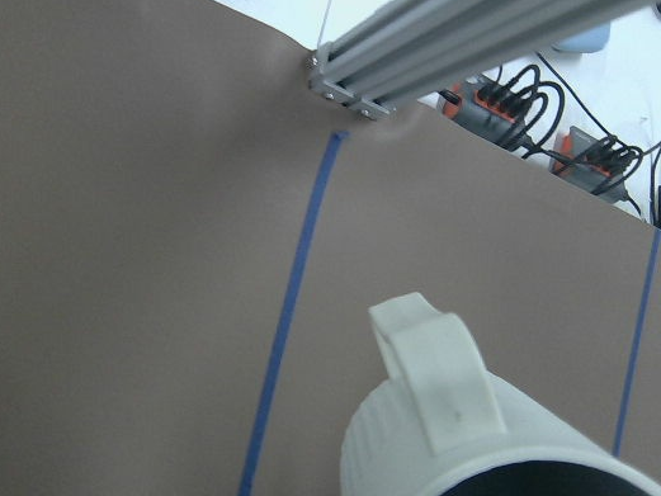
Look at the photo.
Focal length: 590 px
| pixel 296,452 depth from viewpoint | 44 centimetres |
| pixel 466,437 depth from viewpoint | 15 centimetres |
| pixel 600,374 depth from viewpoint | 60 centimetres |
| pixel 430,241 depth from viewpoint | 51 centimetres |
